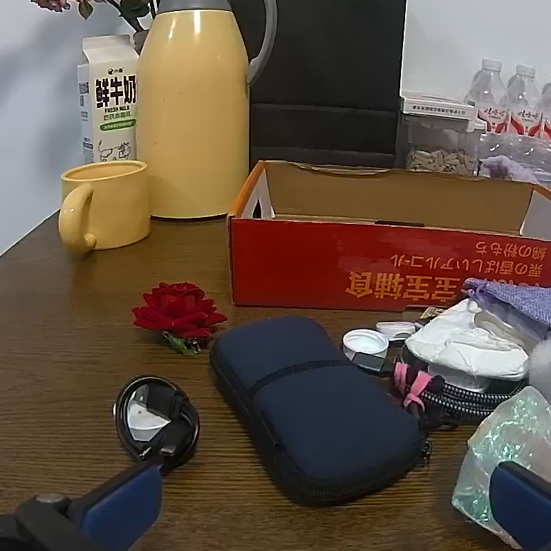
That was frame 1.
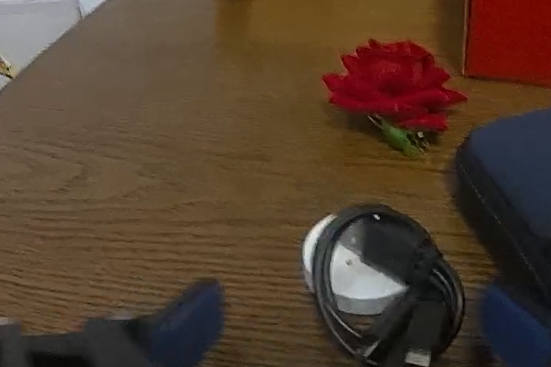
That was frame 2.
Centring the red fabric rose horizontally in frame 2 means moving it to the left.
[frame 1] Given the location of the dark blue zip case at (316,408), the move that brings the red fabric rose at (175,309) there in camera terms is 0.095 m right, 0.053 m down and 0.084 m back.
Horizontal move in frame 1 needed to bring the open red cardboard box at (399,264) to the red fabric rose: left.
